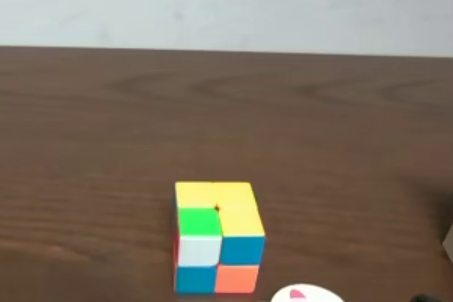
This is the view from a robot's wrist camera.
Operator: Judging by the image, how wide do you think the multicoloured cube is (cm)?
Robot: 4.9 cm
